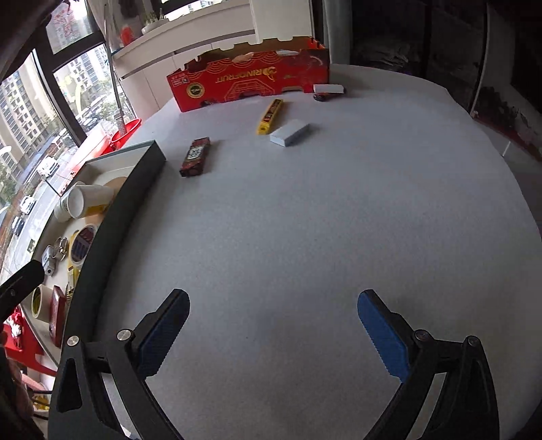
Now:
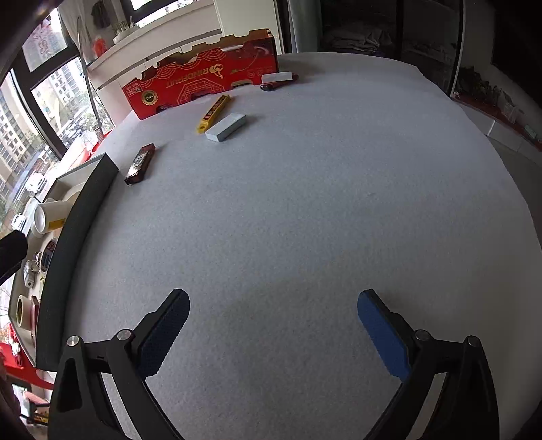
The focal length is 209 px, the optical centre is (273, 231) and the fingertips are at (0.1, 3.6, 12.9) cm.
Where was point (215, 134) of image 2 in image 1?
[282, 138]
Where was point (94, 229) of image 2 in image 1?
[140, 221]
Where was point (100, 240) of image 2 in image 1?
[148, 233]
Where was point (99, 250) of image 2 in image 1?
[148, 245]
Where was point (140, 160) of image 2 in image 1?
[197, 153]
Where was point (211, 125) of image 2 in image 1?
[274, 128]
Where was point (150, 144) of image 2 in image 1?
[204, 137]
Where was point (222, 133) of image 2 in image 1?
[289, 138]
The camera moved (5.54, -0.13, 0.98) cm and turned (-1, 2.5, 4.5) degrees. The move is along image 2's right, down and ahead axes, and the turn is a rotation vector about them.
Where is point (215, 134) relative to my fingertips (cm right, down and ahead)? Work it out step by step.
Match in image 1: (282, 138)
Lens distortion: too large to triangulate
Estimated depth ~ 20.4 cm
Right of the camera ~ -6.4 cm
Down from the camera ~ -10.5 cm
From the fingertips = (right, down, depth) - fingertips = (-6.4, -10.5, 20.4) - (0.1, 3.6, 12.9) = (-6.5, -14.1, 7.5) cm
Between the fingers? no
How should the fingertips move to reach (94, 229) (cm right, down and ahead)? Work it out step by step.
Match in image 1: (140, 221)
Lens distortion: too large to triangulate
Estimated depth ~ 17.8 cm
Right of the camera ~ -21.0 cm
Down from the camera ~ -0.2 cm
From the fingertips = (right, down, depth) - fingertips = (-21.0, -0.2, 17.8) - (0.1, 3.6, 12.9) = (-21.1, -3.8, 4.9) cm
Between the fingers? no
